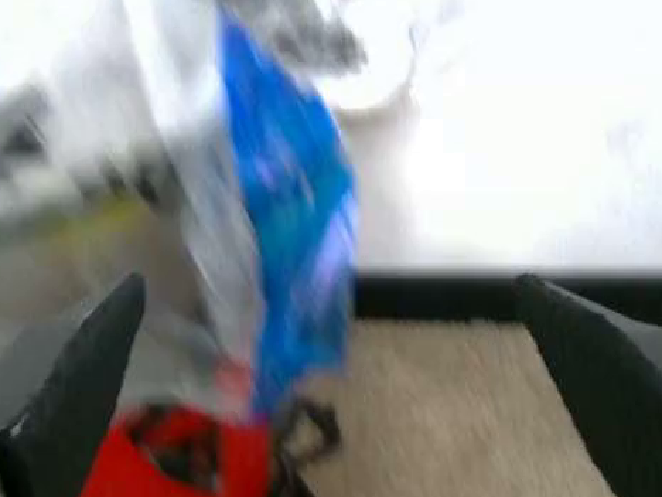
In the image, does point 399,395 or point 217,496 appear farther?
point 399,395

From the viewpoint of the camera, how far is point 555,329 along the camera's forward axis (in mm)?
114

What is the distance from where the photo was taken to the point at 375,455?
0.420 m

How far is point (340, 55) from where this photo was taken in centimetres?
42.3

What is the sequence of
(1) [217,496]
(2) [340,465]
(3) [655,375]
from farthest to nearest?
1. (2) [340,465]
2. (1) [217,496]
3. (3) [655,375]

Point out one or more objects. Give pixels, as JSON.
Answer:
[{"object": "bag", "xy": [270, 223]}]

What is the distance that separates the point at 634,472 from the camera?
0.093 m

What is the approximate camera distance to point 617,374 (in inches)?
3.77

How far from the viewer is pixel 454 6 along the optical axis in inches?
15.94

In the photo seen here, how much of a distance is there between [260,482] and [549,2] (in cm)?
37.5

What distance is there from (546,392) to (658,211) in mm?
156

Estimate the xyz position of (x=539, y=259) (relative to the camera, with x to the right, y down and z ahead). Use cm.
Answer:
(20.5, 0.9, 48.2)

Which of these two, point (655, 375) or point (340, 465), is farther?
point (340, 465)

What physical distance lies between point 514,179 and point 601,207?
80 mm

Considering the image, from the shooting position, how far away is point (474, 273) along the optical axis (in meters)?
0.499

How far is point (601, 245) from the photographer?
466 millimetres

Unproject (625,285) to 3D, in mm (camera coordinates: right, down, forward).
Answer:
(284, 28, 476)
